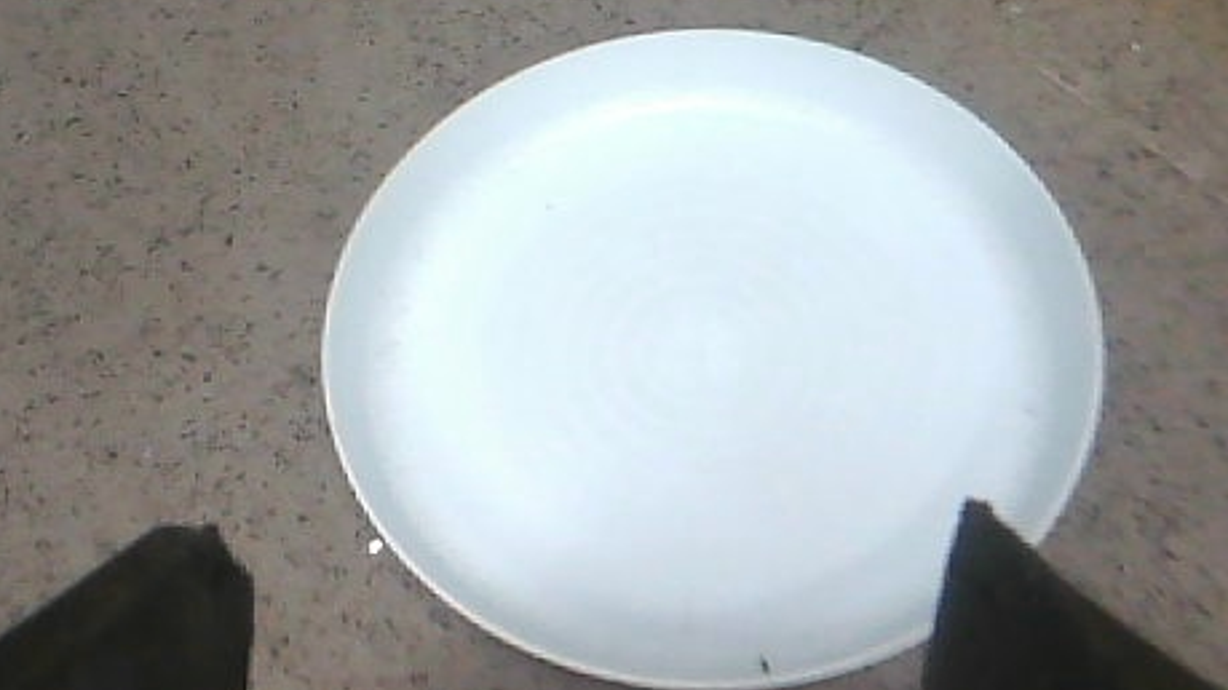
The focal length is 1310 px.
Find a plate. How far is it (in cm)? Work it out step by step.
Position in the image: (704, 308)
Edge pixels: (325, 359), (1100, 359)
Size in the image = 1100 - 325 = 775 px
Real size ≈ 18.0 cm
Distance = focal length × real size / size in the image = 1310 × 18.0 / 775 = 30.4 cm
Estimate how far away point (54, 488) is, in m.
0.320
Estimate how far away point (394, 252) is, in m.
0.334
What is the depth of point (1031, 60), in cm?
37.3
